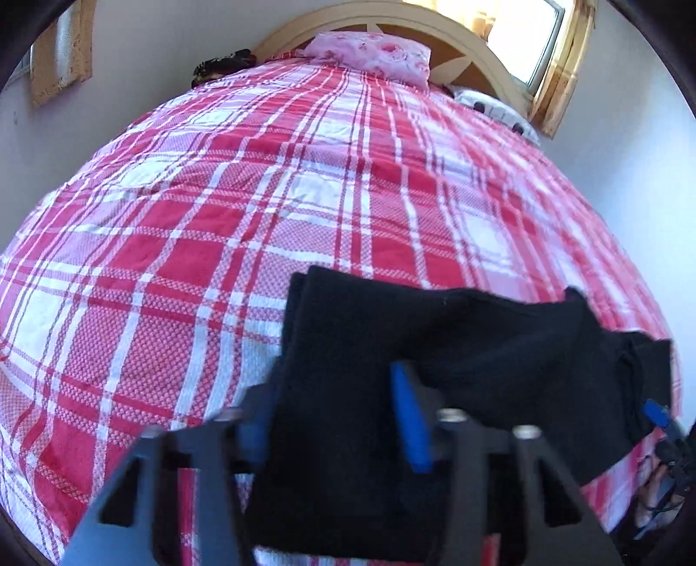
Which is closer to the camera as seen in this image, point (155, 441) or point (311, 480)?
point (155, 441)

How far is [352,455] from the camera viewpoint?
8.4 cm

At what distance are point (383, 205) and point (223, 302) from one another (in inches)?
5.88

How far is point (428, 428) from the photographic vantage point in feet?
0.227

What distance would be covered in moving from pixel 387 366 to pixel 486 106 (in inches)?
60.22

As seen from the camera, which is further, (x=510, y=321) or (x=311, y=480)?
(x=510, y=321)

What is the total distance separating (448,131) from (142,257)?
1.746ft

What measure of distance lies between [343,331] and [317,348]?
0.040 ft

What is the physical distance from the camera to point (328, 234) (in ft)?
0.561

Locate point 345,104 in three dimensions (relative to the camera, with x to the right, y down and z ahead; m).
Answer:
(0.009, -0.335, 0.375)

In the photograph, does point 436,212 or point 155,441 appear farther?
point 436,212

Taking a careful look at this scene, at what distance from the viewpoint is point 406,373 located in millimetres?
96

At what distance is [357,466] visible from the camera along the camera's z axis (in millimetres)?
82

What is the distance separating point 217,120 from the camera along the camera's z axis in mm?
253

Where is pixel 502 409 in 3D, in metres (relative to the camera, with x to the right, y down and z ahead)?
(0.076, 0.052, 0.100)

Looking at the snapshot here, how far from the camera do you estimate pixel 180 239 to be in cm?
13.8

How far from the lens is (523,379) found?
0.353 feet

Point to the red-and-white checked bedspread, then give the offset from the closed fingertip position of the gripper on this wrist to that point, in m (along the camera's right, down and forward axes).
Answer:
(270,209), offset (-0.048, -0.095, 0.041)
